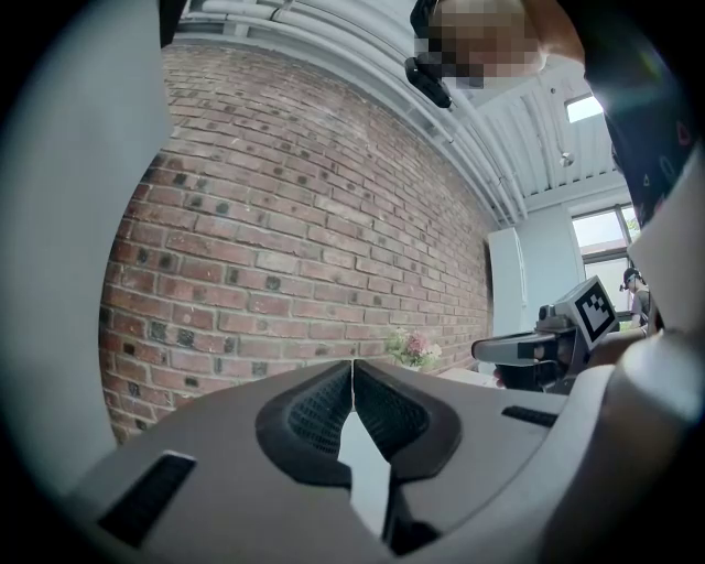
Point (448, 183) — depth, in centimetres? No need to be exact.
120
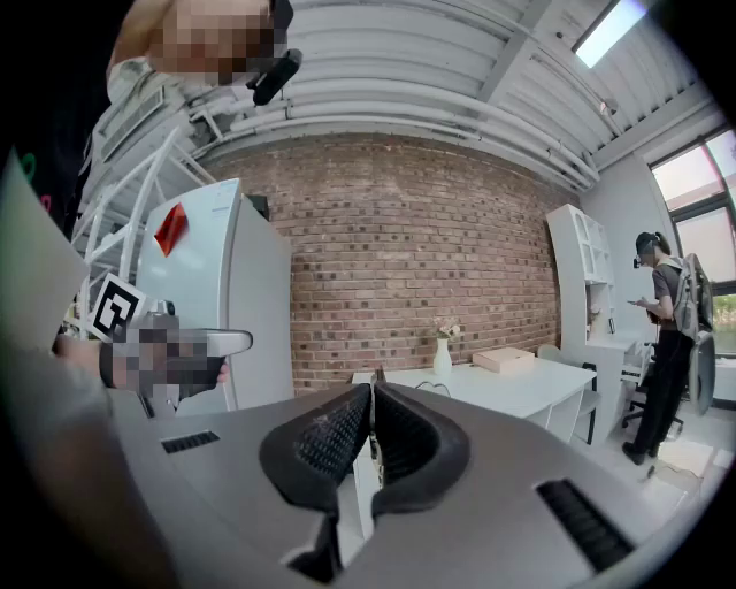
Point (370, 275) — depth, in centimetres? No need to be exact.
107
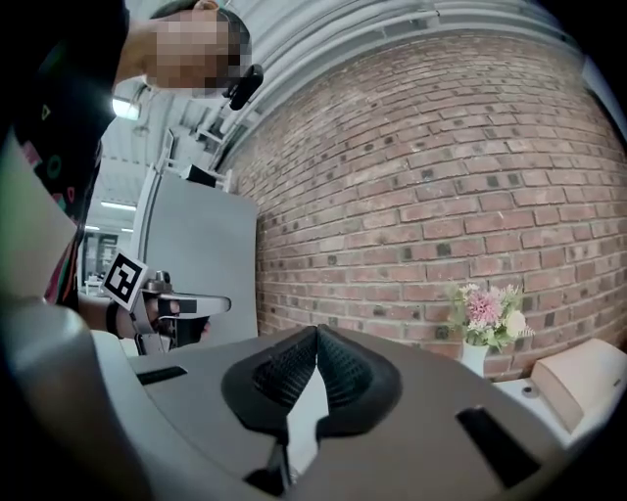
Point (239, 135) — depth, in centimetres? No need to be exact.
150
